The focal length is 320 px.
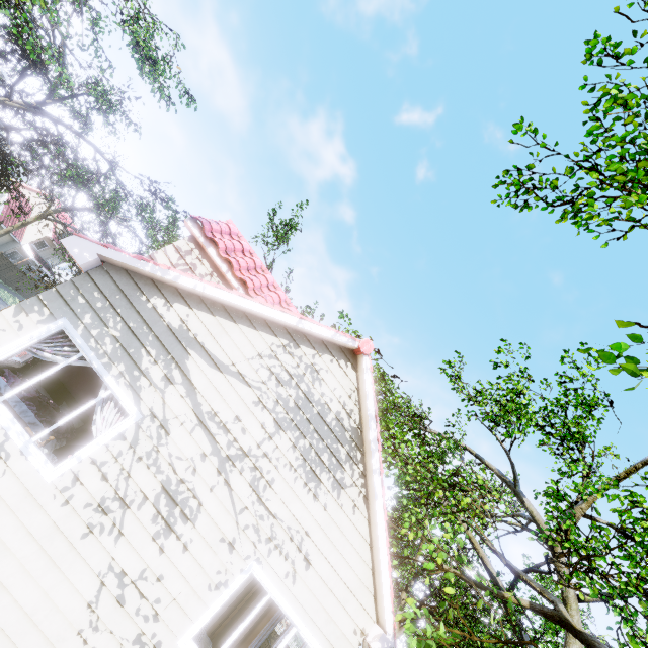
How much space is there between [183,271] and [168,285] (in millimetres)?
692

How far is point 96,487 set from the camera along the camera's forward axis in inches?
189

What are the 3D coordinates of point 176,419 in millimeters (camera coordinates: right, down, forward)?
(-2471, 1605, 5434)

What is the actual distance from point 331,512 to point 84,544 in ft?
12.7

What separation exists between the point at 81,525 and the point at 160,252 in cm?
465

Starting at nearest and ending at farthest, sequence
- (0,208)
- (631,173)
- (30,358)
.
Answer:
(631,173) → (30,358) → (0,208)

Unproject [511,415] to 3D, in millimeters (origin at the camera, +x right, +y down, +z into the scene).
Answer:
(9900, 4830, 17078)

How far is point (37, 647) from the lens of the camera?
13.8ft

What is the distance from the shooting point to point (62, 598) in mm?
4391

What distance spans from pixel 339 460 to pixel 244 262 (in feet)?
15.1

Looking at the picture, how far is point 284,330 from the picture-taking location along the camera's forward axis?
655 centimetres

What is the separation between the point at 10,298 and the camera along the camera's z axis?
33094mm

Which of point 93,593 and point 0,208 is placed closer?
point 93,593

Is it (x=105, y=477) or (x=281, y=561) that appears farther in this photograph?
(x=281, y=561)

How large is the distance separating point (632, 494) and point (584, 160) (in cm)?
772

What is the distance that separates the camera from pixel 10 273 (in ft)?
114

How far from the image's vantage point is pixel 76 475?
4746 millimetres

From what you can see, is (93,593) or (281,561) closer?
(93,593)

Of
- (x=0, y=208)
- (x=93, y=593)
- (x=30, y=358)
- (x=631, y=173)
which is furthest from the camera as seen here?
(x=0, y=208)

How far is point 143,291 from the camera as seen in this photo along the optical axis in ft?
18.6

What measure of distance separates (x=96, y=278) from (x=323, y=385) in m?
4.46

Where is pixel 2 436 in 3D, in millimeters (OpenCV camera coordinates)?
(-4496, 1579, 4531)

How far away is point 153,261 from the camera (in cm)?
571
